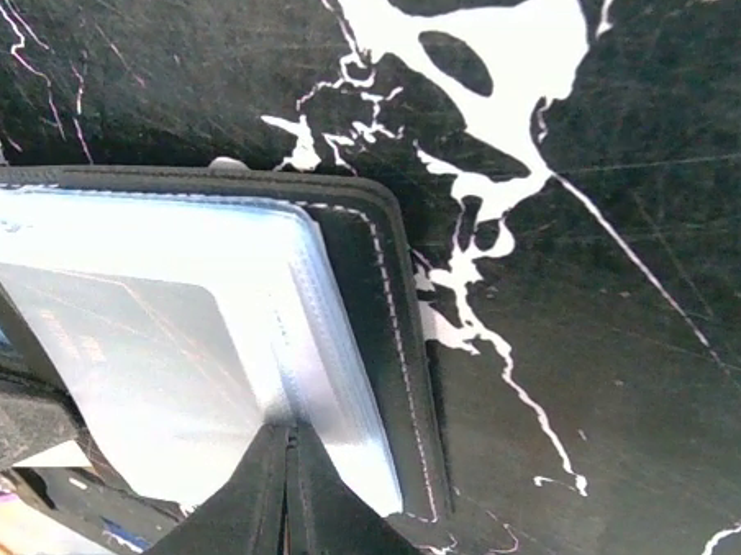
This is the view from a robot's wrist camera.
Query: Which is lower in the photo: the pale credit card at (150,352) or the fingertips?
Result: the fingertips
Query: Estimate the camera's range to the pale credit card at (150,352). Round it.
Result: 14 centimeters
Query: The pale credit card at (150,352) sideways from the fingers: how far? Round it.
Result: left by 3 centimeters
